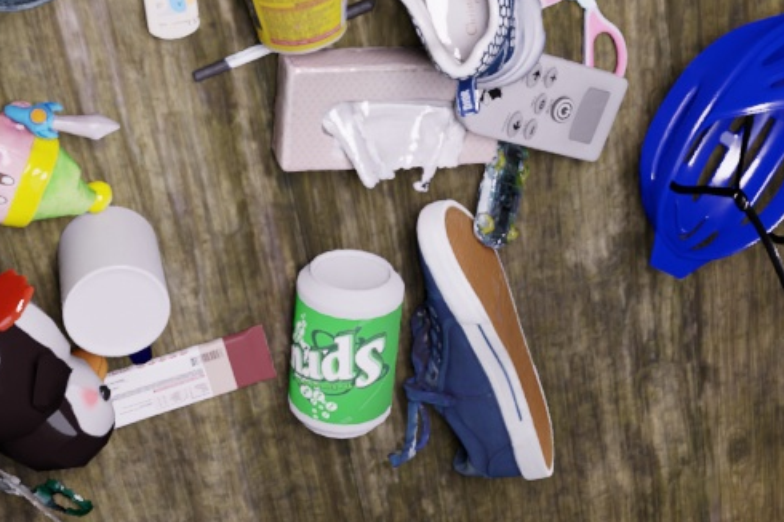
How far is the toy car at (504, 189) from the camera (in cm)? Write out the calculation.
Edges: (509, 143), (492, 248)
True size ≈ 8.8 cm
Apparent size = √((509 − 492)² + (248 − 143)²) = 106 px
Focal length ≈ 1470 px
Distance = focal length × true size / apparent size = 1470 × 8.8 / 106 = 122.0 cm
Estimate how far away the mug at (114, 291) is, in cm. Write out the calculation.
Edges: (114, 205), (114, 357)
True size ≈ 11.8 cm
Apparent size = 357 − 205 = 152 px
Distance = focal length × true size / apparent size = 1470 × 11.8 / 152 = 114.1 cm
